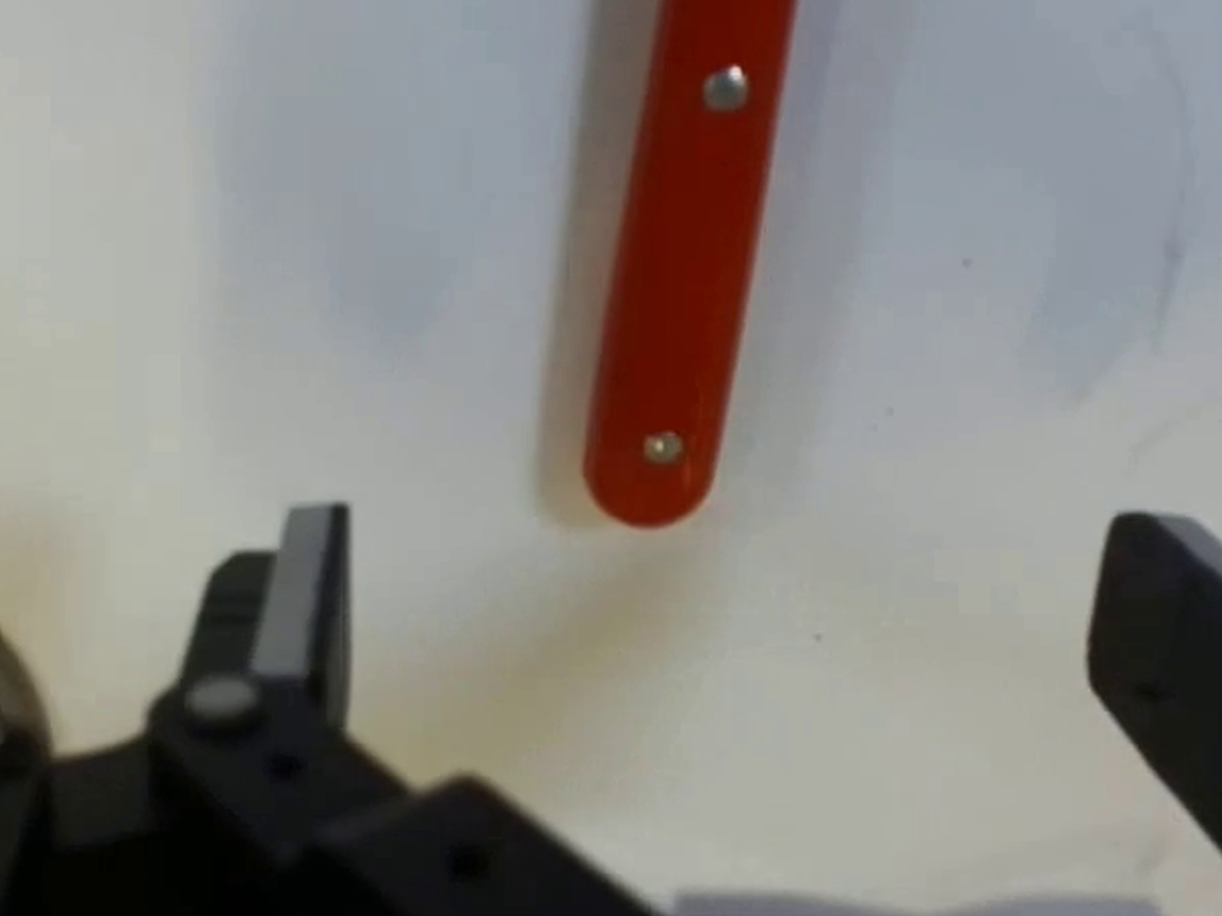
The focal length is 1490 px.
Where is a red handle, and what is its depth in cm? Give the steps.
Location: (669, 325)
Endpoints: (627, 201), (759, 225)
Size in pixels = √((759 - 627)² + (225 - 201)²) = 134 px
Actual size ≈ 1.7 cm
Depth = focal length · actual size / size in pixels = 1490 · 1.7 / 134 = 18.9 cm
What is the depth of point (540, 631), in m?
0.240
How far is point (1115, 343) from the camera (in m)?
0.210
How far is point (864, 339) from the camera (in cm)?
20.9
